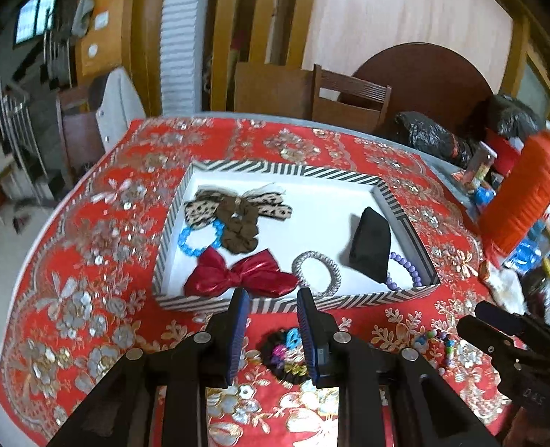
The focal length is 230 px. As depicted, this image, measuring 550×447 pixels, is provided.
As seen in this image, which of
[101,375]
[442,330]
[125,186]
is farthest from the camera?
[125,186]

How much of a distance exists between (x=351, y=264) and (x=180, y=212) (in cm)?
22.8

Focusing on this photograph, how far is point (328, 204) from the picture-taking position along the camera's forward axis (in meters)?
0.351

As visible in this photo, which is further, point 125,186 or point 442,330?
point 125,186

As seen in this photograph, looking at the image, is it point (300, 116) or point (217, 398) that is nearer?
point (217, 398)

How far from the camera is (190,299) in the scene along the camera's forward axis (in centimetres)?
17.9

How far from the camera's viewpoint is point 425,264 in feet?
0.839

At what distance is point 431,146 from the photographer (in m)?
0.759

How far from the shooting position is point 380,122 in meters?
0.944

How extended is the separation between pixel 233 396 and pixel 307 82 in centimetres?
108.5

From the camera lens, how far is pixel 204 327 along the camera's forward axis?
195mm

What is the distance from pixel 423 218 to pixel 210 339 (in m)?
0.441

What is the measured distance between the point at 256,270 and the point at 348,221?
0.175 meters

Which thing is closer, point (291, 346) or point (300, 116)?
point (291, 346)

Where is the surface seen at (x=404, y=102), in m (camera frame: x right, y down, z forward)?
(0.694, -0.662, 0.947)

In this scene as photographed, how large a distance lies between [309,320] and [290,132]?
0.537m

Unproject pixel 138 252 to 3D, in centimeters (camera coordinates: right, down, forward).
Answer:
(-16.9, 3.4, 24.2)

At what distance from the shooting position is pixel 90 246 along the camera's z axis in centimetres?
23.4

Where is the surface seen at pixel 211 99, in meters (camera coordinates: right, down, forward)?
(-0.320, -0.633, 0.995)

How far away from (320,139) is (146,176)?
16.34 inches

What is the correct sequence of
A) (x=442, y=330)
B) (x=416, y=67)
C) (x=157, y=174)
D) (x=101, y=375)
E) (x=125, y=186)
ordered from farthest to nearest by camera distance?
1. (x=416, y=67)
2. (x=157, y=174)
3. (x=125, y=186)
4. (x=442, y=330)
5. (x=101, y=375)

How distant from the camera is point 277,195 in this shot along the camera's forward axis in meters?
0.313

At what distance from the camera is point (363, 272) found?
0.852 feet
